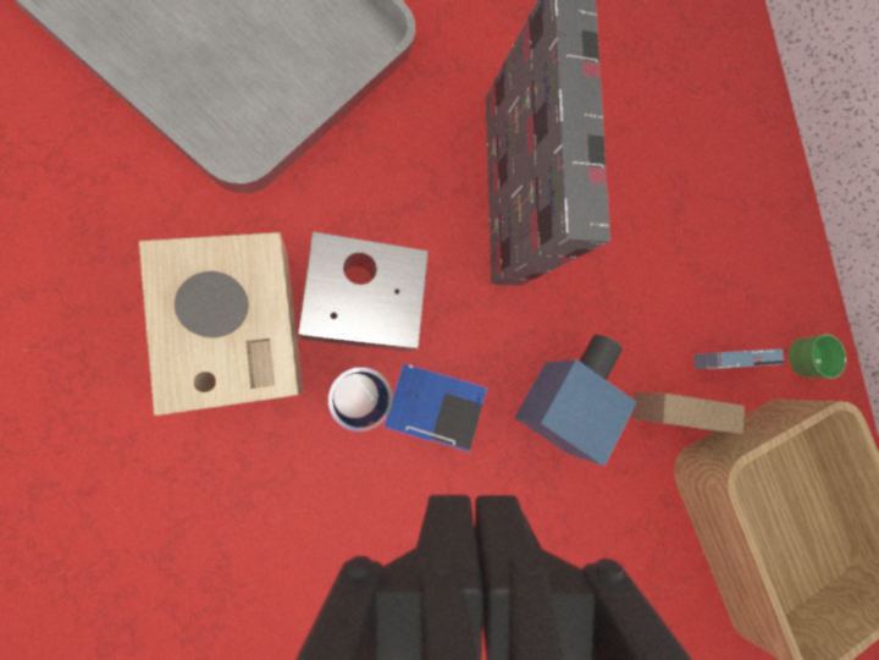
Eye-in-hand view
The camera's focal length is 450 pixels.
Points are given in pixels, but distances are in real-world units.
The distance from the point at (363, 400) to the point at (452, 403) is 7 centimeters.
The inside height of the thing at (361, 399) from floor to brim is 7 centimeters.
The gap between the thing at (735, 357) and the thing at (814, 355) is 4 centimeters.
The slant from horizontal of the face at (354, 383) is 1°.
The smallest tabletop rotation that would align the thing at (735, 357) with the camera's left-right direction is 4°.
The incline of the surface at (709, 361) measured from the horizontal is 90°.
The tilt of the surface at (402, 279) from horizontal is 0°.
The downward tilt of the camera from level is 75°.
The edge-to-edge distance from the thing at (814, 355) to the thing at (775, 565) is 3 centimeters.
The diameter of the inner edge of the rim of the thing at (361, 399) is 4 centimeters.
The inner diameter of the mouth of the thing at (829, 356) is 4 centimeters.
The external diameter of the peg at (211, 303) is 4 centimeters.
